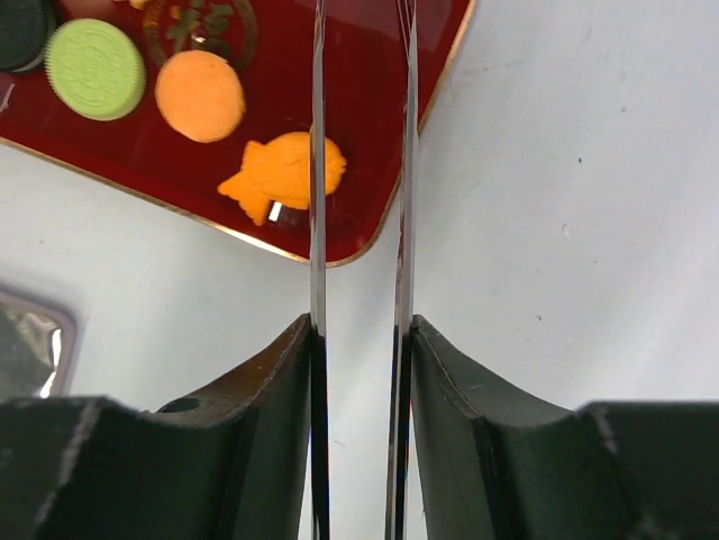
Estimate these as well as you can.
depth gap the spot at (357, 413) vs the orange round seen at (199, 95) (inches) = 1.6
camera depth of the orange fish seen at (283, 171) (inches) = 8.2
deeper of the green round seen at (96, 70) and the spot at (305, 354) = green round seen at (96, 70)
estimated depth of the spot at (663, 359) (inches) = 9.7
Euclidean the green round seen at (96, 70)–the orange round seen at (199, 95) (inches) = 1.9
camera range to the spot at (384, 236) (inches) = 9.2
